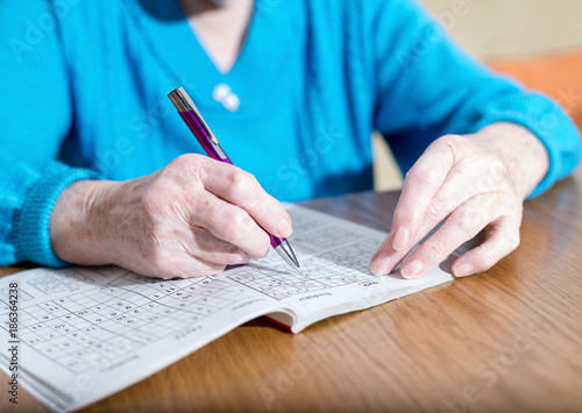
> What's the z-distance of the purple pen barrel at (219, 155) from the camera? Tell me briefly.
Somewhere near 18.6 inches.
> What is the longest dimension of the purple pen barrel at (219, 155)? Tell me briefly.
Approximately 5.1 inches.
